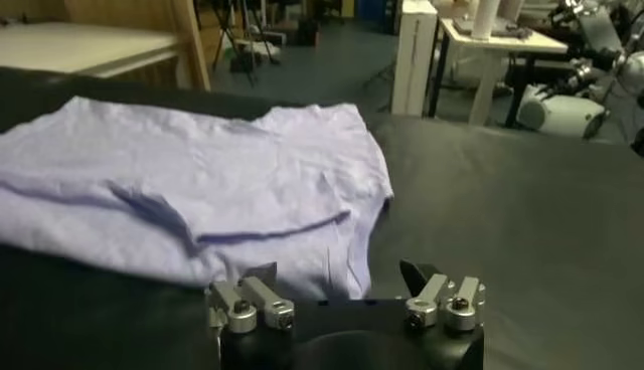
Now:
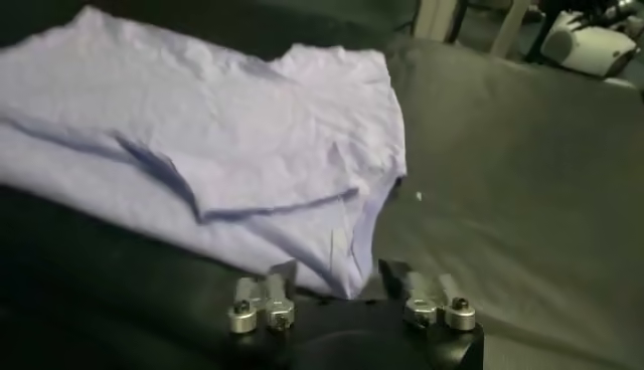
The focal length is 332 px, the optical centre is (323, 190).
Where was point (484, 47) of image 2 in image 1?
[463, 119]
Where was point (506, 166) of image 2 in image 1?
[509, 244]
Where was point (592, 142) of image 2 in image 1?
[603, 205]
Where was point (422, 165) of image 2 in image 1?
[403, 253]
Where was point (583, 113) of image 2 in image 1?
[581, 173]
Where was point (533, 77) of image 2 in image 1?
[517, 141]
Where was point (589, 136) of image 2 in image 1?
[597, 198]
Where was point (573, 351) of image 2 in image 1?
out of view
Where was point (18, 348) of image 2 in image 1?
out of view
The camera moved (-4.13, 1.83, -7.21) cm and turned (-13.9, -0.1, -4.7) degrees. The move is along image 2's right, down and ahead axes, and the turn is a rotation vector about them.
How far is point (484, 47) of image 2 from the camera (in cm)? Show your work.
In image 1: (463, 119)
Lens distortion: small
Without the rotation = (463, 119) rotated by (13.9, 0.1, 4.7) degrees = (485, 42)
Parallax in y = 42 - 47 = -5 px, too small to triangulate
Estimated depth: about 251.0 cm
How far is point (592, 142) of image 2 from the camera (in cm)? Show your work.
In image 1: (603, 205)
Lens distortion: small
Without the rotation = (603, 205) rotated by (13.9, 0.1, 4.7) degrees = (608, 147)
Parallax in x = 608 - 592 = 16 px
Pixels from centre = 608 - 323 = 285 px
Depth = (focal length * move right - pixels from centre * move ahead) / parallax = (332 * (-4.13) - 285 * (-7.21)) / 16 = (-1371.16 - (-2054.85)) / 16 = 683.69 / 16 = 42.7 cm
